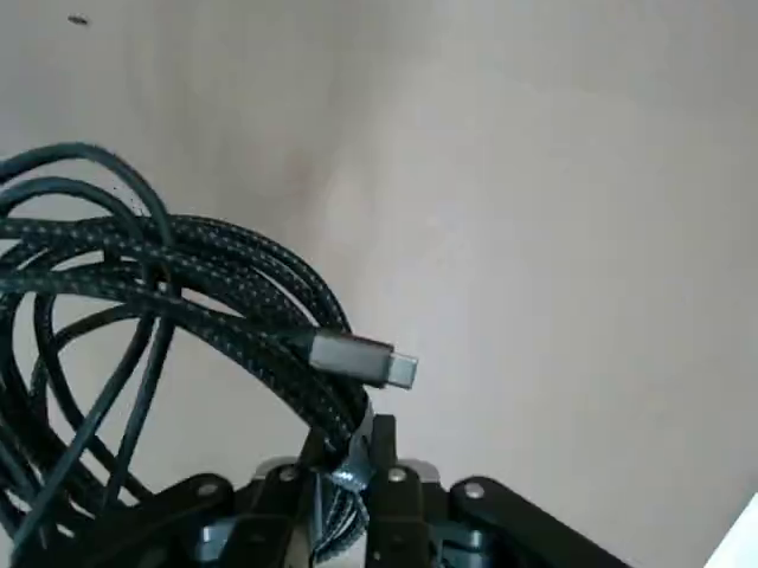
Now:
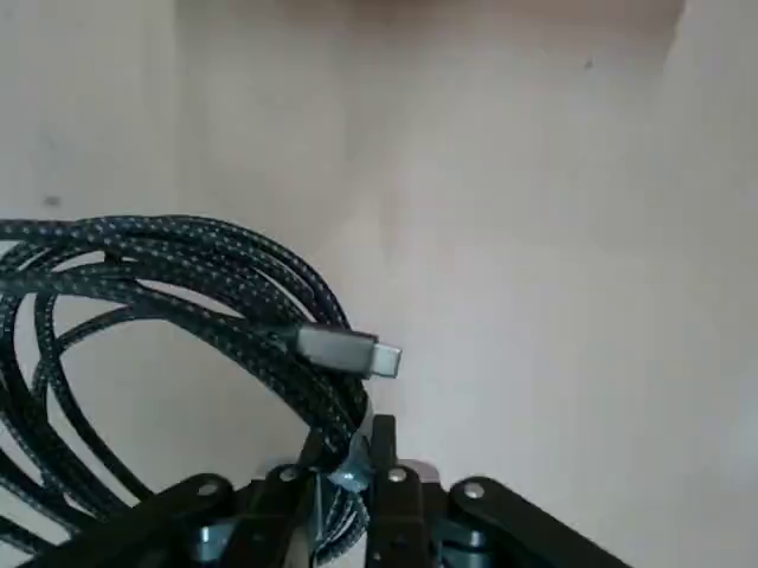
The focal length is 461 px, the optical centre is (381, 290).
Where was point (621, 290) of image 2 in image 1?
[686, 142]
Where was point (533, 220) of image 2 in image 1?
[611, 58]
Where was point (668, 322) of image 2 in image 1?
[726, 179]
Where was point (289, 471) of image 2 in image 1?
on the gripper
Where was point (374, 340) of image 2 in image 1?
moved
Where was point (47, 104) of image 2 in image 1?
out of view
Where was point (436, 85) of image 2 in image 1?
out of view
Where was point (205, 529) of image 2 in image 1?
on the gripper
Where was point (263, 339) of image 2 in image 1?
moved
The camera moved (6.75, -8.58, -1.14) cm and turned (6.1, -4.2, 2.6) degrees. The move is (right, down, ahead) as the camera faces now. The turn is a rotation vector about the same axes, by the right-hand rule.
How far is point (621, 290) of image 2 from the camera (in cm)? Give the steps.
In image 1: (686, 142)
Lens distortion: small
With the camera's turn undone = (686, 142) rotated by (-6.1, 4.2, -2.6) degrees = (721, 174)
Parallax in y = 174 - 290 = -116 px
Pixels from centre = 174 - 290 = -116 px
Depth = (focal length × move down - pixels from centre × move ahead) / parallax = (461 × (-8.58) - (-116) × (-1.14)) / (-116) = (-3955.38 - 132.24) / (-116) = -4087.62 / (-116) = 35.2 cm
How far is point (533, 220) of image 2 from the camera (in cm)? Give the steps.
In image 1: (611, 58)
Lens distortion: small
With the camera's turn undone = (611, 58) rotated by (-6.1, 4.2, -2.6) degrees = (633, 98)
Parallax in y = 98 - 220 = -122 px
Pixels from centre = 98 - 290 = -192 px
Depth = (focal length × move down - pixels from centre × move ahead) / parallax = (461 × (-8.58) - (-192) × (-1.14)) / (-122) = (-3955.38 - 218.88) / (-122) = -4174.26 / (-122) = 34.2 cm
